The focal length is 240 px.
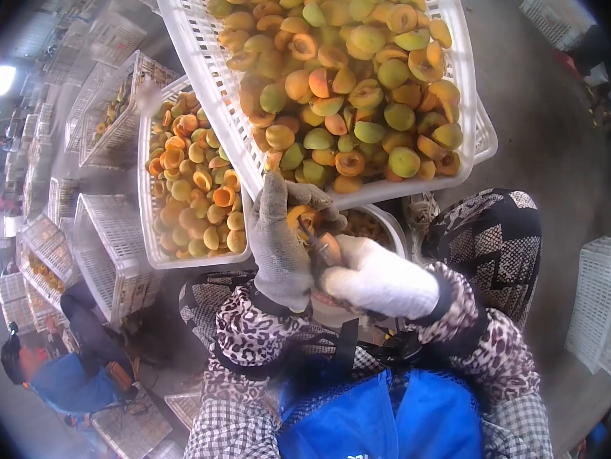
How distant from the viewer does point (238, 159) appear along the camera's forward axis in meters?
0.31

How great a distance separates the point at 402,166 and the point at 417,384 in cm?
28.0

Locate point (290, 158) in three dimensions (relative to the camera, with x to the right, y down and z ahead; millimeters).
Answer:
(-25, -118, 375)

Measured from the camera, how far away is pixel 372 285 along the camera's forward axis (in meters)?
0.20

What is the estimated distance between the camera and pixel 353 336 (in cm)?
37.8

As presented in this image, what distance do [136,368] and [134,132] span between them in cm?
109.7

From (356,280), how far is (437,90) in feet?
0.92

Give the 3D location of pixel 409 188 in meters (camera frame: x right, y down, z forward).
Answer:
(0.162, -0.064, 0.338)

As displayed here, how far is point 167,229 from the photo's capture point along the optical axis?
1.780ft

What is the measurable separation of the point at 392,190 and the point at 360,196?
5.2cm

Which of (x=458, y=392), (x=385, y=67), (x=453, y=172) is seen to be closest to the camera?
(x=458, y=392)

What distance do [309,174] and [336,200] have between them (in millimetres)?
64

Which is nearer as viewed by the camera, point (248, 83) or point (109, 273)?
point (248, 83)

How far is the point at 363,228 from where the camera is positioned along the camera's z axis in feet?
1.98

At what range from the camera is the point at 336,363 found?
1.095ft

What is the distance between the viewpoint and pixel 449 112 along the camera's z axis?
262 millimetres

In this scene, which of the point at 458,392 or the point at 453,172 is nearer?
the point at 458,392

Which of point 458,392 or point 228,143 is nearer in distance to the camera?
point 458,392

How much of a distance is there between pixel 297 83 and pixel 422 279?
1.008 feet

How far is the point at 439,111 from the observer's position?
0.948ft

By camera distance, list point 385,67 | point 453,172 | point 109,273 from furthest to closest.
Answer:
point 109,273, point 453,172, point 385,67

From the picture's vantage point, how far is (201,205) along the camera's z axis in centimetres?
49.1

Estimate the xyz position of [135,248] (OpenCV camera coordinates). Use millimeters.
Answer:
(-675, 71, 752)
